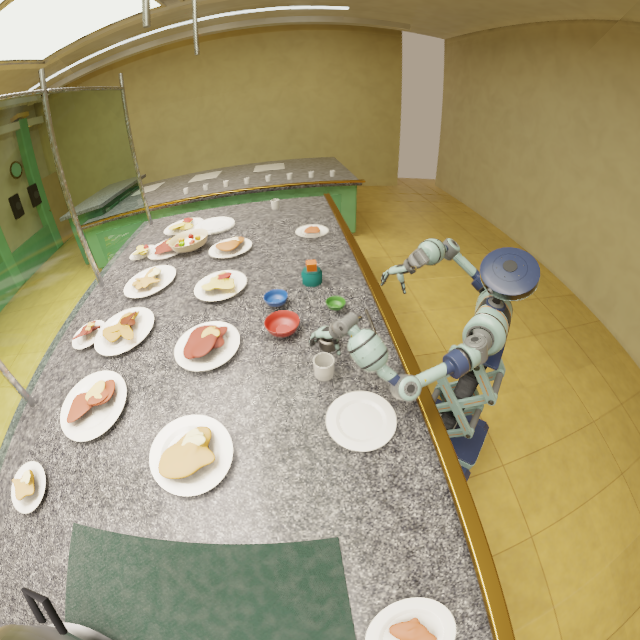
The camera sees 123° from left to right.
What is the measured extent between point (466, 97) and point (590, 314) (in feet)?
16.752

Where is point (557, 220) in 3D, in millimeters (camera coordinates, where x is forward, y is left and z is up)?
(3385, -3648, 1528)

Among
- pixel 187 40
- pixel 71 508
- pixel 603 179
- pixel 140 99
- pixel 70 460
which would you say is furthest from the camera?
pixel 140 99

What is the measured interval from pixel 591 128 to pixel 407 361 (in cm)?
433.6

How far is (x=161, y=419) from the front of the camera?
3.688ft

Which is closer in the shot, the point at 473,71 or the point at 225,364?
the point at 225,364

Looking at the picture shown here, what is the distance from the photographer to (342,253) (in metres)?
2.161

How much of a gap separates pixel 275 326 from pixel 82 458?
1.185m

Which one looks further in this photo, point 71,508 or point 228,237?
point 228,237

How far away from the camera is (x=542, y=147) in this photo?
10.625 ft

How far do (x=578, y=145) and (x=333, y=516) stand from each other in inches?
197.65

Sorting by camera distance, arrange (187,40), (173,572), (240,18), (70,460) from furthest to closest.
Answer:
(187,40)
(240,18)
(70,460)
(173,572)

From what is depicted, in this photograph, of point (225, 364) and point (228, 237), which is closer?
point (225, 364)

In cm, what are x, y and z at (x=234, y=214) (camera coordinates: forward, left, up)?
(293.6, 90.5, 111.6)

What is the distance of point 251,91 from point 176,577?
7.303 m

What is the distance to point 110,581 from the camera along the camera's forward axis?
0.560 metres

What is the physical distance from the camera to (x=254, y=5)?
2.904 m

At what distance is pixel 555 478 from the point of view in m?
1.533

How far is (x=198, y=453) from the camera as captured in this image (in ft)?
3.129

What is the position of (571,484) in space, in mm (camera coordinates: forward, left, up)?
(1456, -1928, -1261)

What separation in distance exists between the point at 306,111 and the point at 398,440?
22.160 feet

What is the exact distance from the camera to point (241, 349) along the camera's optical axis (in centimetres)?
144.4

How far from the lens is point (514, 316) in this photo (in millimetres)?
2956
